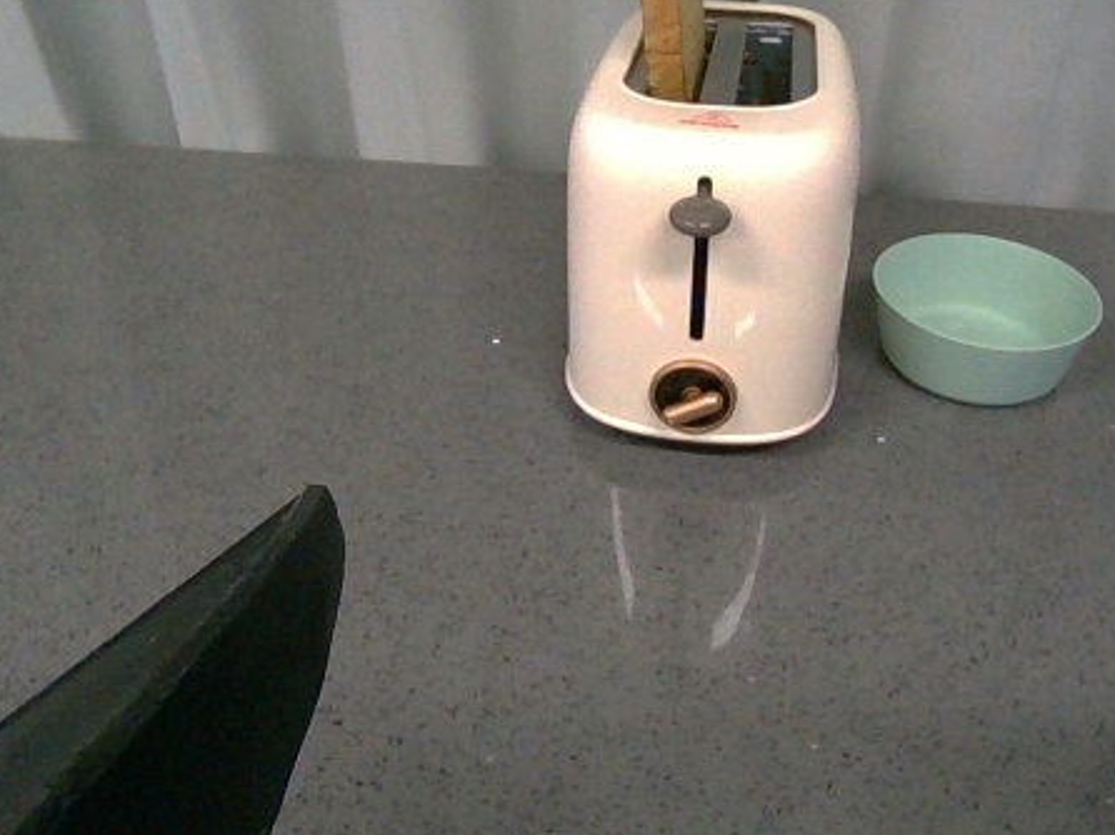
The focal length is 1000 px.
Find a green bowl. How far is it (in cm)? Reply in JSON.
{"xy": [988, 318], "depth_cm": 58.4}
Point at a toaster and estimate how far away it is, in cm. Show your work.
Location: (711, 203)
Opposite edges: (568, 221), (850, 225)
Apparent span = √((850 − 568)² + (225 − 221)²) = 282 px
Actual span ≈ 11.9 cm
Distance = focal length × actual span / apparent span = 1000 × 11.9 / 282 = 42.2 cm
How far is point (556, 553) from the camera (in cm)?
42.1
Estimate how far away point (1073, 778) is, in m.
0.335
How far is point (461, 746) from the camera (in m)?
0.342
